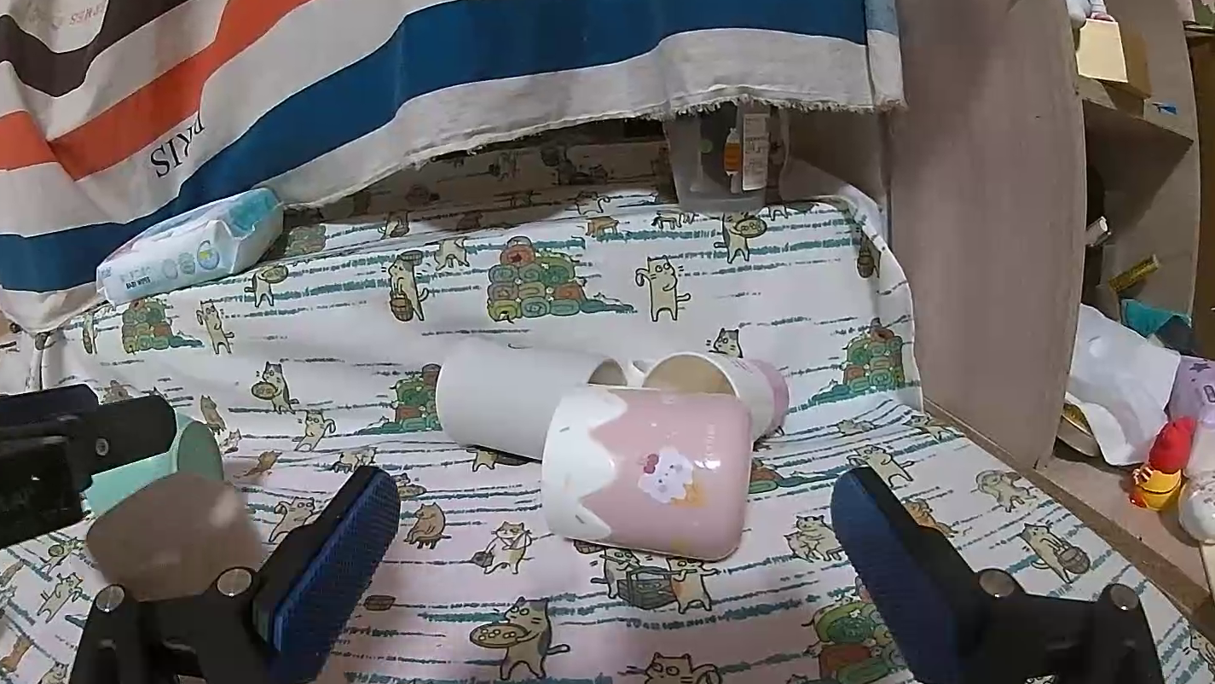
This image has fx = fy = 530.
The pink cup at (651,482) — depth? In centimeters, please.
The camera is 22.0 cm from the pink cup at (651,482).
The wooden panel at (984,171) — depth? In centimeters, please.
The camera is 28.7 cm from the wooden panel at (984,171).
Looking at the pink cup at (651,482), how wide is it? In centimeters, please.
9.3 cm
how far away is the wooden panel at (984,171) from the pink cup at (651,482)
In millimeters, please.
Around 303 mm.
